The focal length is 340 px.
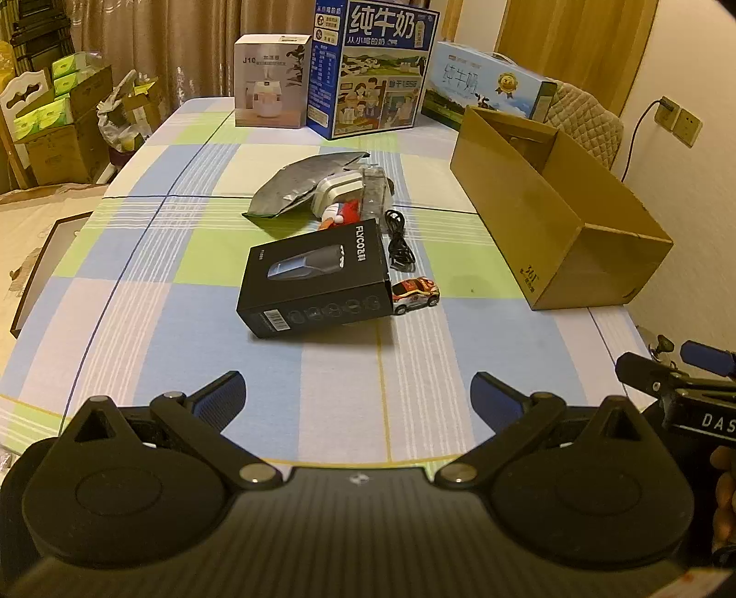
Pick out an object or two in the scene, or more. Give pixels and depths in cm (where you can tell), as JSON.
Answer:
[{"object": "toy car", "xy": [415, 295], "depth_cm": 34.7}, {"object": "white box", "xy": [272, 81], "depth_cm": 54.5}, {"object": "white case", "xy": [338, 191], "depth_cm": 40.1}, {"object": "coiled black cable", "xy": [399, 242]}, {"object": "silver pouch", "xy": [304, 184], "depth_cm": 41.1}, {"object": "desk", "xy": [138, 285], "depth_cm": 33.0}]

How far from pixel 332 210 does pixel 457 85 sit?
0.55 m

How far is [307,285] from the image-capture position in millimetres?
275

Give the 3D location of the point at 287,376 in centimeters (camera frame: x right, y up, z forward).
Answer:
(-6.2, -7.3, 28.8)

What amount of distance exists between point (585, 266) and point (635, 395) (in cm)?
18.0

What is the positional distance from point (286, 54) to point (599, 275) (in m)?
0.61

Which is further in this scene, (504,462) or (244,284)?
(244,284)

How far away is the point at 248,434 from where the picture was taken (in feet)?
0.82

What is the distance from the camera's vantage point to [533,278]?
37.5cm

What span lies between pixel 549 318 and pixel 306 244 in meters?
0.30

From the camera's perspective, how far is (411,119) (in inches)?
27.03

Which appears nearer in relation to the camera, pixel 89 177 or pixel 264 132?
pixel 264 132

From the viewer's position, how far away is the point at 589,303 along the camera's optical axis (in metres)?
0.39

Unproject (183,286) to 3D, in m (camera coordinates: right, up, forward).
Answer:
(-0.190, 0.006, 0.339)

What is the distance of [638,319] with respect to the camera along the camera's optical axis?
0.77 meters

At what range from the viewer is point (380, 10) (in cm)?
44.5

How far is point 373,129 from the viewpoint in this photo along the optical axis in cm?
64.7

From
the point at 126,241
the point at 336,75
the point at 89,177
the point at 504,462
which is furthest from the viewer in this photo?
the point at 89,177
